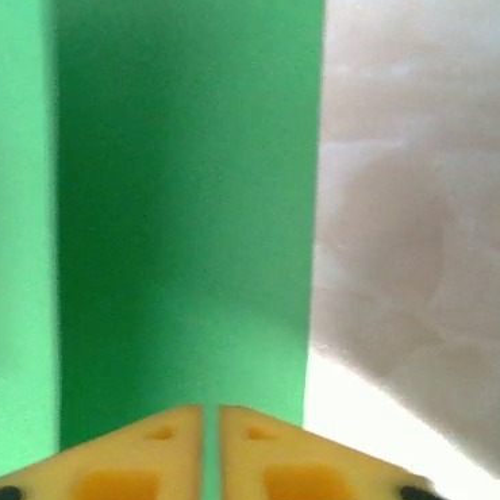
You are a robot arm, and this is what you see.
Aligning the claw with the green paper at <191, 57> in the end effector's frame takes 0.4 cm left and 5.6 cm up.
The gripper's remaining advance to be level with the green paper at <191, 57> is 5.2 cm.
